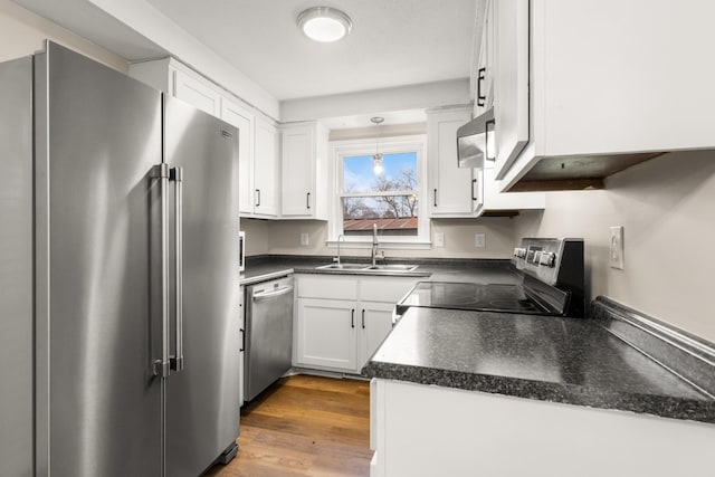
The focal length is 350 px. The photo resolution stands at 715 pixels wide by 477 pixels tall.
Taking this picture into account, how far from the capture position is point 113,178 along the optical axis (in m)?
1.16

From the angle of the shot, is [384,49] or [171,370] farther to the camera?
[384,49]

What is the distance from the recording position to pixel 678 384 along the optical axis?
2.08 feet

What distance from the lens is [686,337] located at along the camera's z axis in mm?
688

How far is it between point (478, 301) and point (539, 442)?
808mm

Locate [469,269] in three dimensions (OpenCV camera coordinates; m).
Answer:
(0.92, 0.26, 2.87)

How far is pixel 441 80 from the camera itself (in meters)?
2.87

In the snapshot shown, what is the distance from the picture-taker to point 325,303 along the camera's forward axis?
9.39 ft

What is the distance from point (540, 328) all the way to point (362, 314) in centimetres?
185

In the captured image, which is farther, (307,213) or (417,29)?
(307,213)

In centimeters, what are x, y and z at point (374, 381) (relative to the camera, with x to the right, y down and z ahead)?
(4, 32, 78)

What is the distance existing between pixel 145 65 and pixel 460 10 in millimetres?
1879

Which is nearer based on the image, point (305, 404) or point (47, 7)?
point (47, 7)

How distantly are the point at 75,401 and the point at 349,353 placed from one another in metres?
1.97

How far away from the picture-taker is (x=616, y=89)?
2.02 feet

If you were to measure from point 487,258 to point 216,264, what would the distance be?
227cm

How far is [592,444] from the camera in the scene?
62 centimetres

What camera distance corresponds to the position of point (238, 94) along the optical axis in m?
2.67

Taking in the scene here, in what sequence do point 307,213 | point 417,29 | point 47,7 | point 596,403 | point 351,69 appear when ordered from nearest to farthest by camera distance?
1. point 596,403
2. point 47,7
3. point 417,29
4. point 351,69
5. point 307,213

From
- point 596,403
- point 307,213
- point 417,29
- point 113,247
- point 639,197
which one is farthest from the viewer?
point 307,213

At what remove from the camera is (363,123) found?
11.0ft

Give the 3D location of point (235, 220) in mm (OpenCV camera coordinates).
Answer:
(-640, -93, 1833)

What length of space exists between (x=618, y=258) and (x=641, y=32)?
0.63 m
